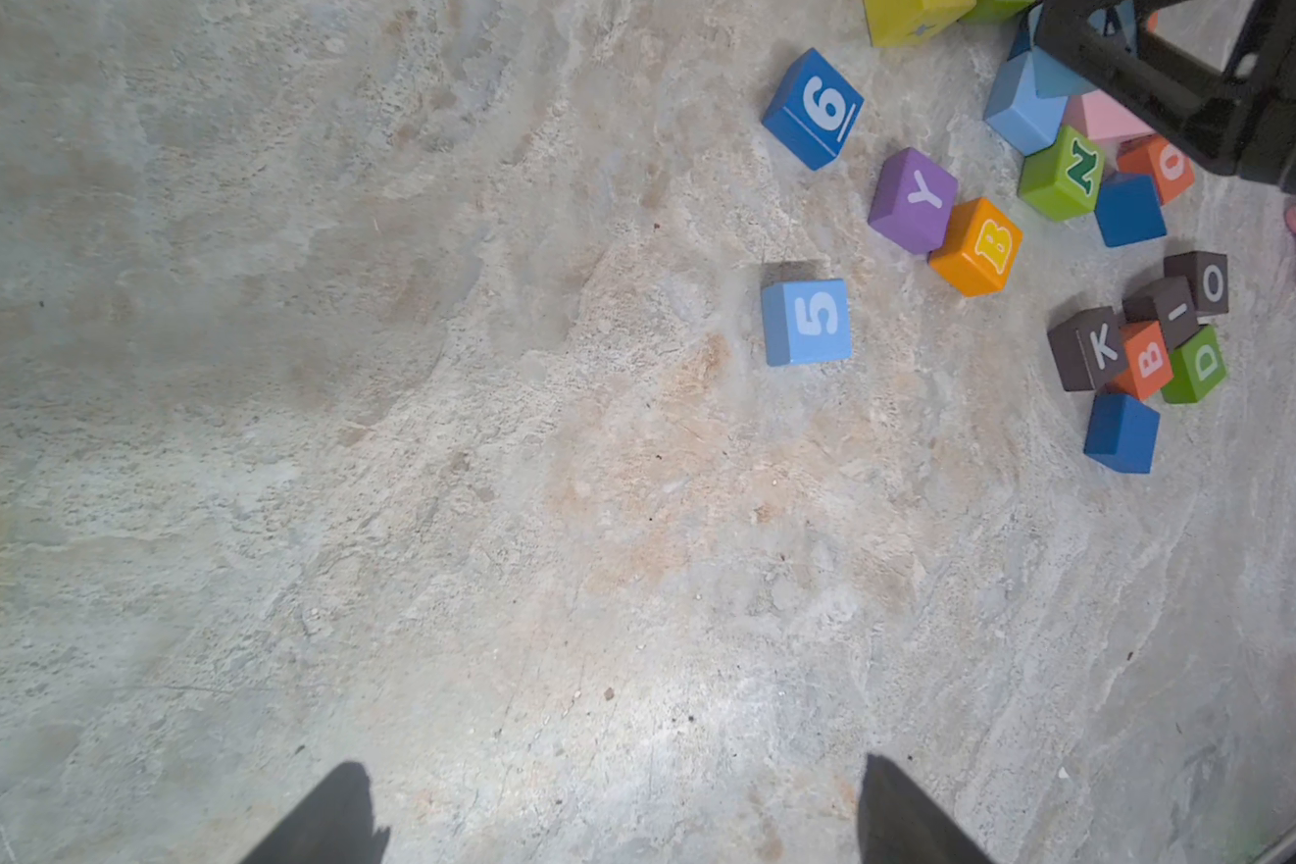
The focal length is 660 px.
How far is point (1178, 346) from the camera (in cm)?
34.1
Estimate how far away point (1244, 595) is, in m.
0.384
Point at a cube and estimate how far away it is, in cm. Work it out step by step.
Location: (913, 203)
Endpoints: (876, 188), (952, 212)
Apparent size = sqrt((952 - 876)^2 + (212 - 188)^2) = 80 px
True size ≈ 3.4 cm
Depth = focal length * true size / apparent size = 660 * 3.4 / 80 = 28.1 cm
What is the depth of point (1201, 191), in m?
0.372
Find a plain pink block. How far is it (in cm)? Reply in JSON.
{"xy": [1095, 122], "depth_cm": 31.4}
